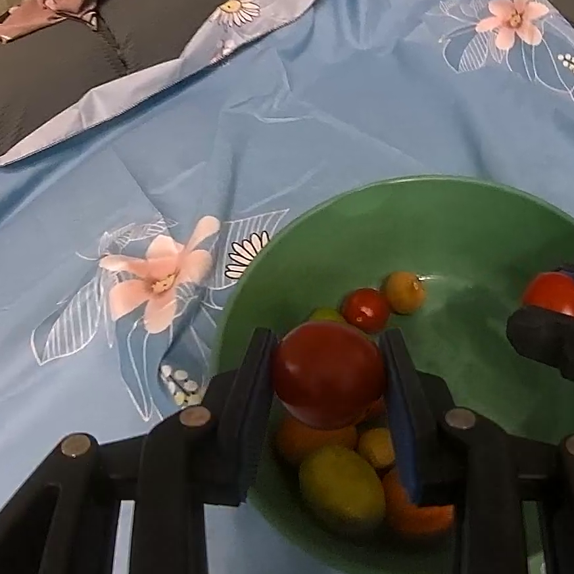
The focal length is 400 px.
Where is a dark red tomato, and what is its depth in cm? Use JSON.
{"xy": [329, 375], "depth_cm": 9.8}
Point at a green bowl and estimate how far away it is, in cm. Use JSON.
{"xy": [475, 239], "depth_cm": 23.6}
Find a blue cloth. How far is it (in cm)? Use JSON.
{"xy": [8, 307], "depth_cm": 28.2}
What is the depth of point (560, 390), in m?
0.195
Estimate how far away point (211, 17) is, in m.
0.454
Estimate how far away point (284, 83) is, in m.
0.450
